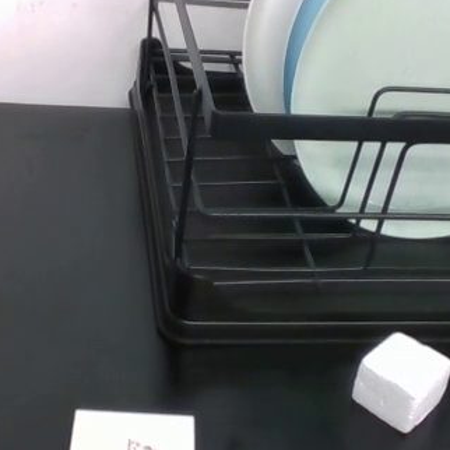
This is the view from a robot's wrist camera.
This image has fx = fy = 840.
To put the white cube at (403, 378) dead centre, is aiming the camera a bit more to the left the correct fix?
A) no
B) yes
Answer: A)
Assuming grippers parked at each side edge of the image and the closer one picks things up, will the right gripper pick up the light blue plate at (313, 7)?
A) no
B) yes
Answer: B)
